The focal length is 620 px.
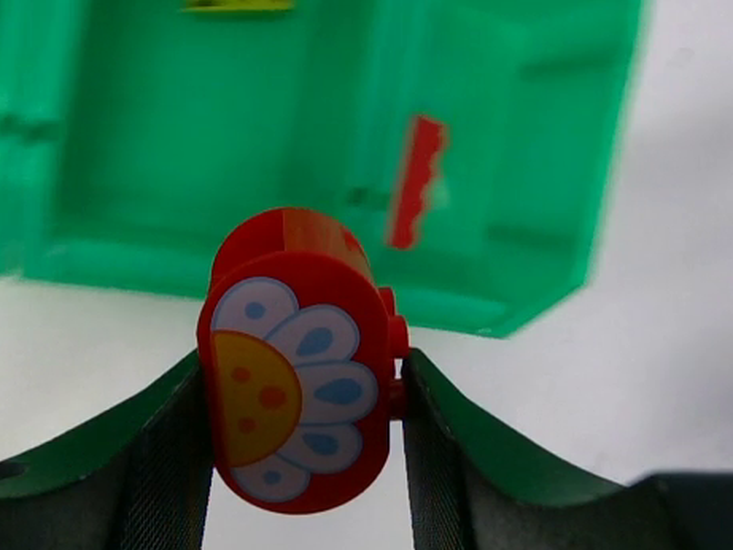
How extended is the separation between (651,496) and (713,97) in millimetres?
443

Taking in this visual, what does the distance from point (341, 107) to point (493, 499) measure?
0.196 m

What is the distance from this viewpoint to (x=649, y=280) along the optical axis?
0.411 meters

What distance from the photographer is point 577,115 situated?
0.293 meters

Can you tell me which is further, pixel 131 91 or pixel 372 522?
pixel 372 522

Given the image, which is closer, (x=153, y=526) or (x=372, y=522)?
(x=153, y=526)

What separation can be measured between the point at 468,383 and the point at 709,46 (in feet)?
0.861

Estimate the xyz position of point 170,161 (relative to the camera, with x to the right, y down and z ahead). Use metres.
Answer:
(-0.088, -0.051, 0.275)

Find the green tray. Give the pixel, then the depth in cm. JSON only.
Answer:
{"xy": [530, 134], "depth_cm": 32.0}

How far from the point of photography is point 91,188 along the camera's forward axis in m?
0.262

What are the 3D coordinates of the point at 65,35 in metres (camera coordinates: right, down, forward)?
(-0.091, -0.072, 0.183)

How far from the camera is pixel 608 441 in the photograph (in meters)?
0.420

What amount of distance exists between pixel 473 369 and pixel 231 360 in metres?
0.267

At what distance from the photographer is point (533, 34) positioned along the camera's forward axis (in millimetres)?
327

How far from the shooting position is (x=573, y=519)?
0.044 meters

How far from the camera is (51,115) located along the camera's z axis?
0.609 ft

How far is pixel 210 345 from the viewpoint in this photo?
11.5 cm

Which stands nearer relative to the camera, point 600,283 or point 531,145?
point 531,145

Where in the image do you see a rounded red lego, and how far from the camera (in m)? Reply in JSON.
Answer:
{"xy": [298, 380], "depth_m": 0.118}
